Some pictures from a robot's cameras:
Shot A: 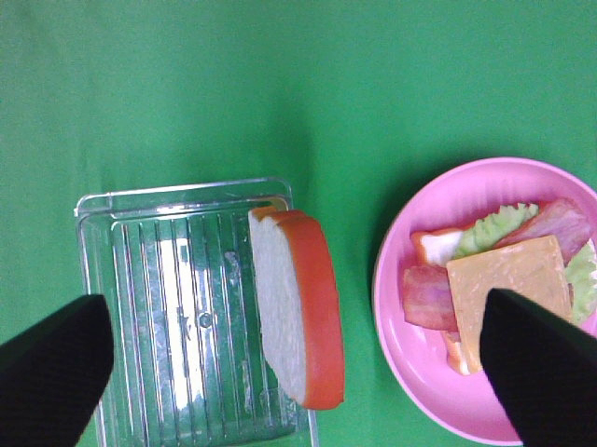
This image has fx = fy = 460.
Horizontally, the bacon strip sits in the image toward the right.
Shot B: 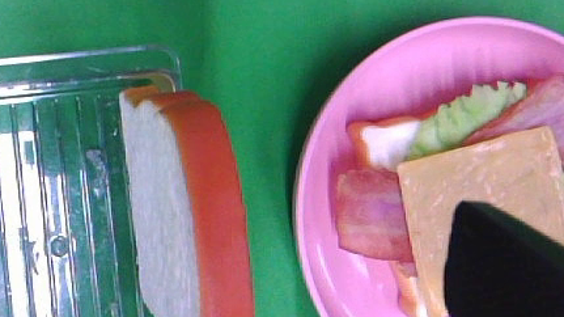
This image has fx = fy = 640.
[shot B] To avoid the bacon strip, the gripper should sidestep left.
